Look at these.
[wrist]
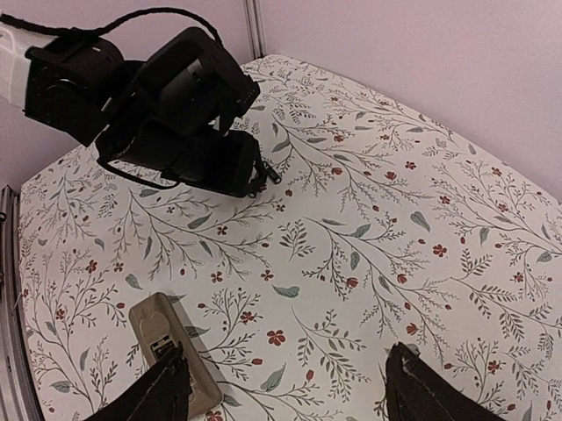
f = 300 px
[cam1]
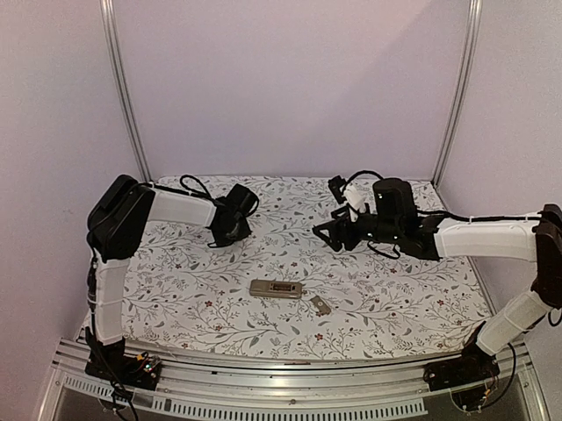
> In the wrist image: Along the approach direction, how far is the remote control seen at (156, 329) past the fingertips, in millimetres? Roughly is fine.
118 mm
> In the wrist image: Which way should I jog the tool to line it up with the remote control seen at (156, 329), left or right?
left
